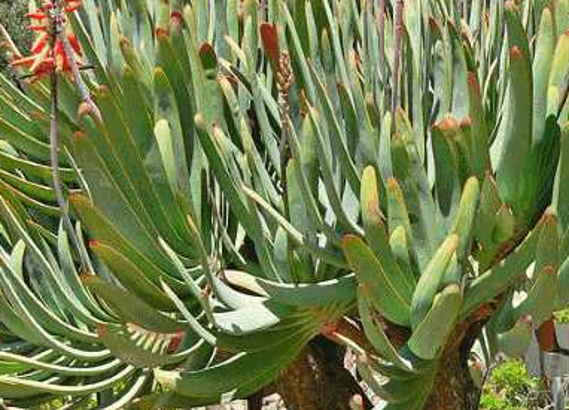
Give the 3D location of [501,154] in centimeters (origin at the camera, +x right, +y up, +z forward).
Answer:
(58, 14, 318)

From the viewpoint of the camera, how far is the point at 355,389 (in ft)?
13.3

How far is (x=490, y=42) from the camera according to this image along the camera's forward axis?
150 inches

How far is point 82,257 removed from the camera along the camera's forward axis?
3319 millimetres

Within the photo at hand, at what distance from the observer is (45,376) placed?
370 cm

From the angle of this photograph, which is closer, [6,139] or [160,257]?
[160,257]

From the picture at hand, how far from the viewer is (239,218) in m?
3.20

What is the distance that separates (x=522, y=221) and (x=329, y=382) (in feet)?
3.35

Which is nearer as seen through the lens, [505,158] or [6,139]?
[505,158]

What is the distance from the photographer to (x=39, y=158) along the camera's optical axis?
13.8 ft

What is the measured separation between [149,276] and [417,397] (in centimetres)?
78

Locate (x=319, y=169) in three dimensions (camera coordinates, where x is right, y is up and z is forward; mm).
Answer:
(93, 95, 3164)

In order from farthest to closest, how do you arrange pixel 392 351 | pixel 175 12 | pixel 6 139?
1. pixel 6 139
2. pixel 175 12
3. pixel 392 351

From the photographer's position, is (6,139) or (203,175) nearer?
(203,175)

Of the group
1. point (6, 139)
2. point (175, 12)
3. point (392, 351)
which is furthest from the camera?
point (6, 139)

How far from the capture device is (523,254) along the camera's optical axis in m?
2.97

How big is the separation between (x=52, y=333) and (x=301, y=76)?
3.46ft

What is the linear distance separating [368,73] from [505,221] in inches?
31.4

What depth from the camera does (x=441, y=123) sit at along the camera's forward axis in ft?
9.75

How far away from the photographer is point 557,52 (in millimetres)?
3248

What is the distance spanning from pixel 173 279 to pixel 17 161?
1.06 metres

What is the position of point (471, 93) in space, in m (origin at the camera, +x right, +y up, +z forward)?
(0.46, 0.28, 2.91)

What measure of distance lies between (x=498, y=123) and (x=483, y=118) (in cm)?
49
